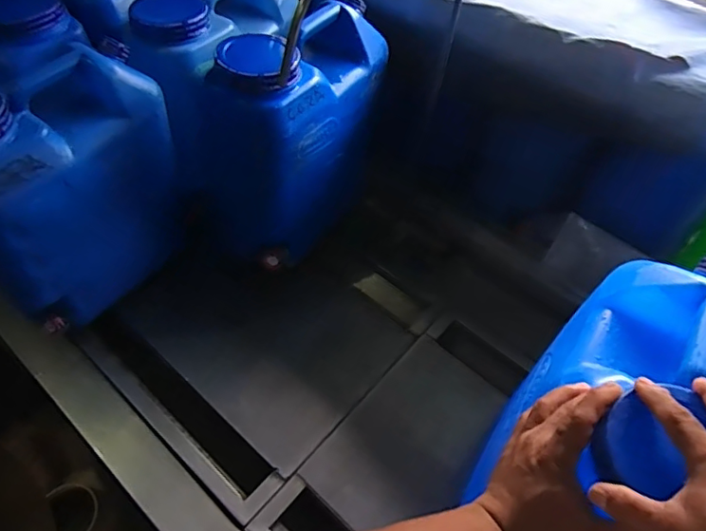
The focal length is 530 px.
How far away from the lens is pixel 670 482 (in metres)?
0.39

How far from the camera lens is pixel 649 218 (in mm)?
877

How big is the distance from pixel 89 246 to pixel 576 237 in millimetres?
784

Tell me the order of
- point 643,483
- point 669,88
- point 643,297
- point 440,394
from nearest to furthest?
point 643,483 < point 643,297 < point 669,88 < point 440,394

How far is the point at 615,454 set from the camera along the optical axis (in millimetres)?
414

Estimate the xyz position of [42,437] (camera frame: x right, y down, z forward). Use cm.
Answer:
(-59.5, 32.8, 100.3)

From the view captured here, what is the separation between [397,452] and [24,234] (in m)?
0.64

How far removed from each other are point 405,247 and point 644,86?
472mm

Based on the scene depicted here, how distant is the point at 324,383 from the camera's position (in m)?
1.07

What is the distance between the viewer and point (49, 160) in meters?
0.67

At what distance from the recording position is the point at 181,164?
33.18 inches

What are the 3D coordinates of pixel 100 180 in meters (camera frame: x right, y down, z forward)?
(-0.370, -0.124, 0.756)

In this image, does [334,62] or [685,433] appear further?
[334,62]

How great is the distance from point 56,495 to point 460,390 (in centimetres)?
73.6

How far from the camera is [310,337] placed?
3.493ft

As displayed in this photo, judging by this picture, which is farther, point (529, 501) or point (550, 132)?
point (550, 132)

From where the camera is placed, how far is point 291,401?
857 millimetres

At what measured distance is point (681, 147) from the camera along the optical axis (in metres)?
0.81

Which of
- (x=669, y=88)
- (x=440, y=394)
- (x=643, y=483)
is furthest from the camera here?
(x=440, y=394)

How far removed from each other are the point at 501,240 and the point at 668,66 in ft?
1.26

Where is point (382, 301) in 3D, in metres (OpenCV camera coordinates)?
(0.058, 0.071, 1.060)

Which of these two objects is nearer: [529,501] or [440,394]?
[529,501]

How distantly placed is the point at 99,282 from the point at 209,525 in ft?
1.38
